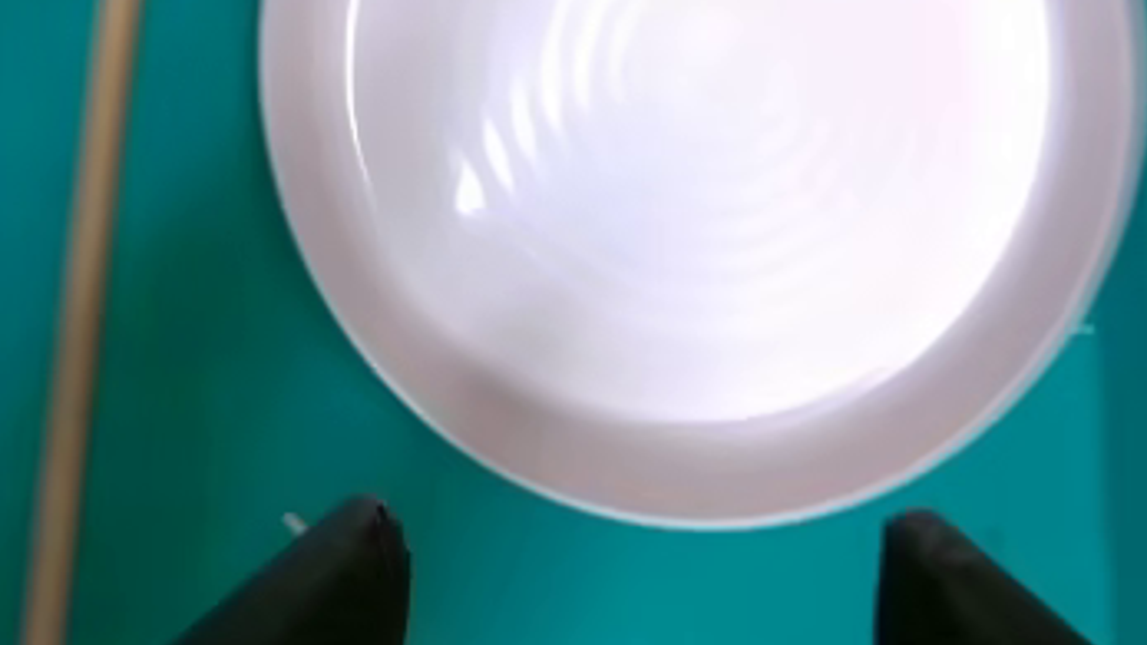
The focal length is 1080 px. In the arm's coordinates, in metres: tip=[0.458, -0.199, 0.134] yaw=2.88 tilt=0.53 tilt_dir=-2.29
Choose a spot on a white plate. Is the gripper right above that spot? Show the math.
White plate: at (702, 87)
Where the gripper would land: (483, 347)
Error right in the picture: about 0.046 m
Error up in the picture: about 0.054 m
Picture right, in the arm's axes = (cos(yaw), sin(yaw)) = (cos(2.88), sin(2.88)) = (-0.966, 0.259)
Picture up, in the arm's axes = (-sin(yaw), cos(yaw)) = (-0.259, -0.966)
Move = error right * picture right + error up * picture up = 0.046 * (-0.966, 0.259) + 0.054 * (-0.259, -0.966) = (-0.058, -0.040) m
Goal = tip + move = (0.458, -0.199) + (-0.058, -0.040) = (0.400, -0.239) m
Length of the move = sqrt((-0.058)^2 + (-0.040)^2) = 0.070 m
Lined up (within 0.02 m)? 0.070 >= 0.02, so no
